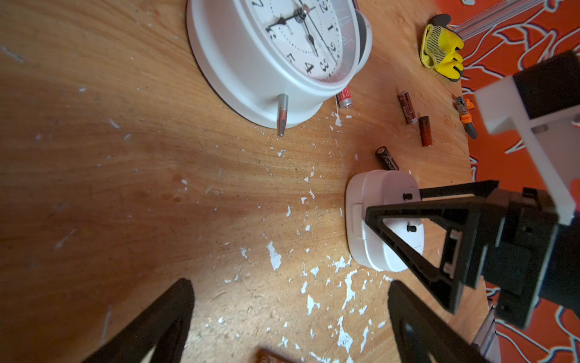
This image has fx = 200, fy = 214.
<question>With the camera looking straight north, which compass direction, east or west, leads from the red battery located at column 409, row 114 toward the white alarm? Format: JSON</question>
<answer>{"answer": "west"}</answer>
<question>Which way should a virtual pan shift the view, right or left, so that the red battery located at column 409, row 114 drifts toward the centre? Format: JSON</question>
<answer>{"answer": "right"}</answer>
